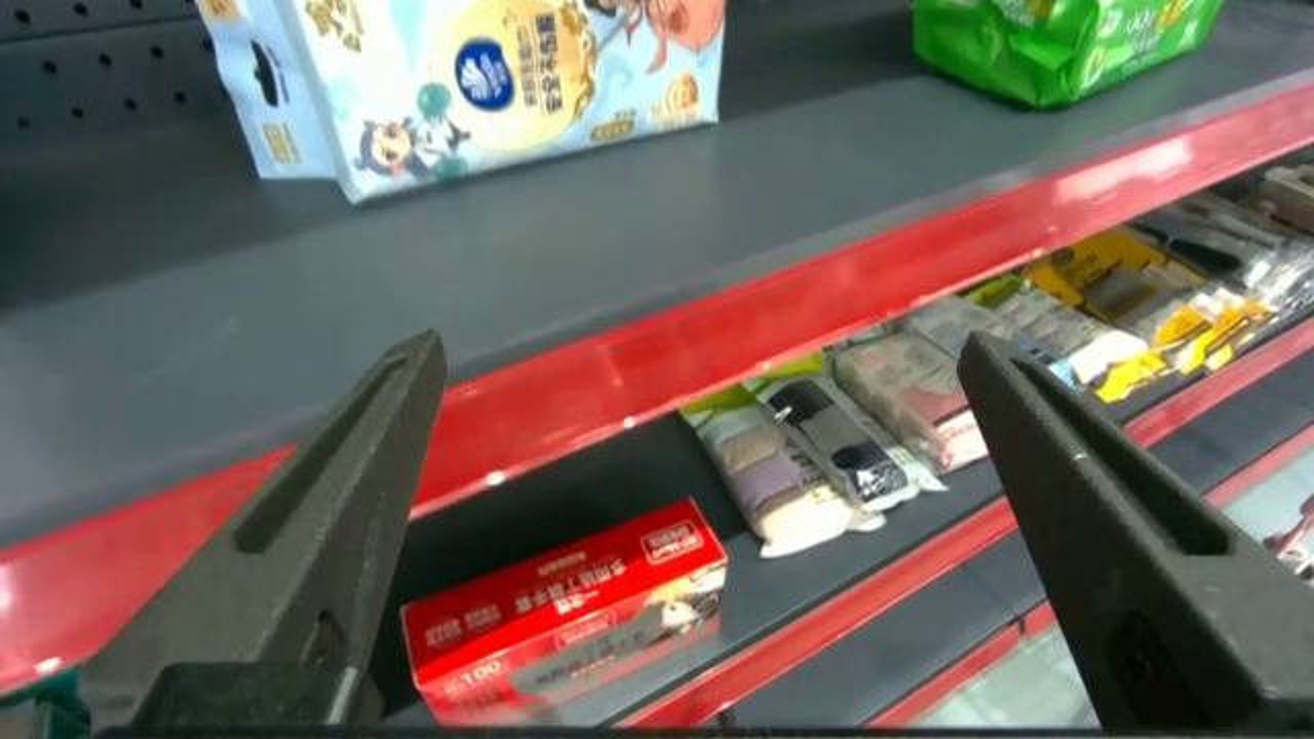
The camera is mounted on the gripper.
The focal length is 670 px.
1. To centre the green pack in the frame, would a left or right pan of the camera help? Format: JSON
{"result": "right"}
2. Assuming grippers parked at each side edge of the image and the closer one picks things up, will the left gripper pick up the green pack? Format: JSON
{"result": "no"}
